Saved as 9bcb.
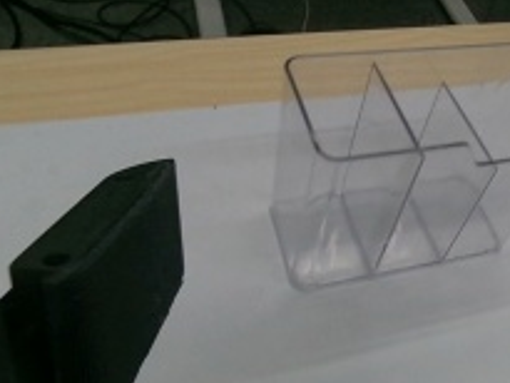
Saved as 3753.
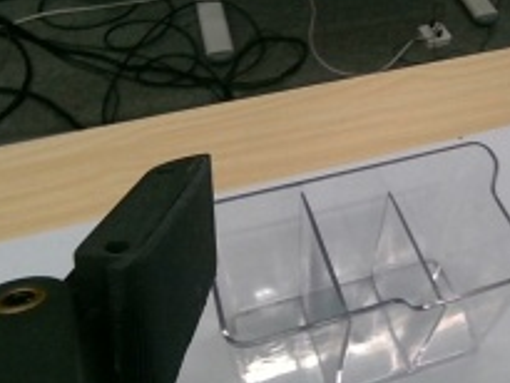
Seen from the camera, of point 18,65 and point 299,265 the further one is point 18,65.
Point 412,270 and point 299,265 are 7.6 cm apart.
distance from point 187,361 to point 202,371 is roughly 1.0 cm
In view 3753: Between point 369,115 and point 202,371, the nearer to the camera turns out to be point 202,371.
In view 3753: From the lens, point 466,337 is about 27.3 cm away.
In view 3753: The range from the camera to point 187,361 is 28.3 cm.
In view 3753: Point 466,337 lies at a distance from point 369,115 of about 18.8 cm.
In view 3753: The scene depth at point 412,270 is 29.9 cm.
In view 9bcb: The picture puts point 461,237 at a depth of 26.7 cm.
